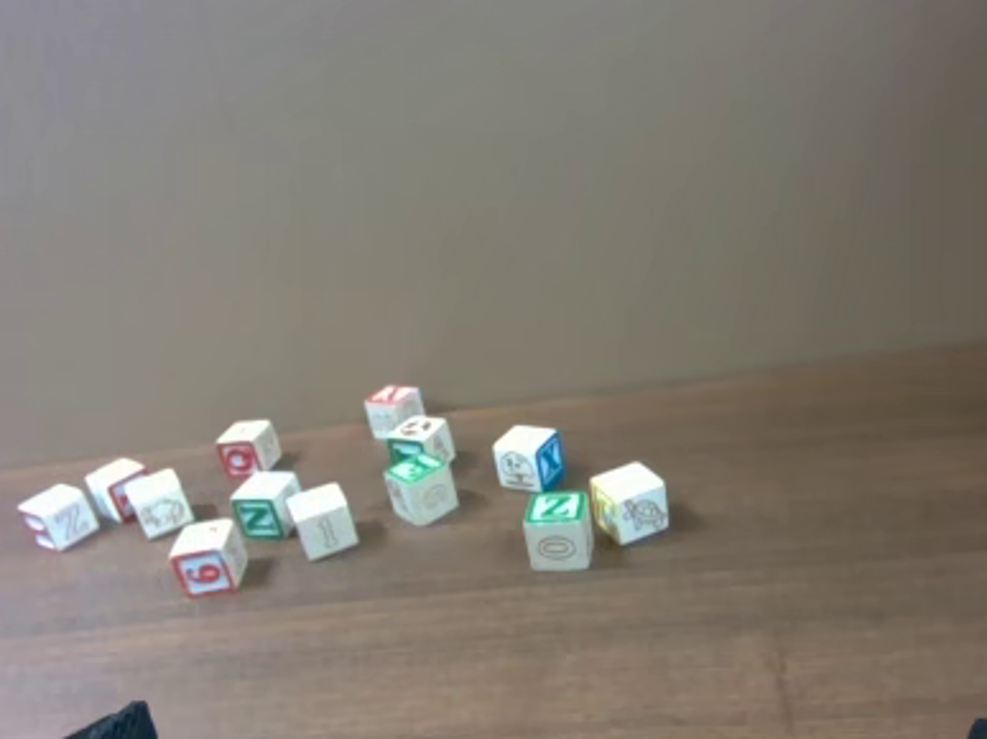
the green-faced cube near (557, 526) depth value: 17 in.
depth at the baseball cube near (205, 556): 18 in.
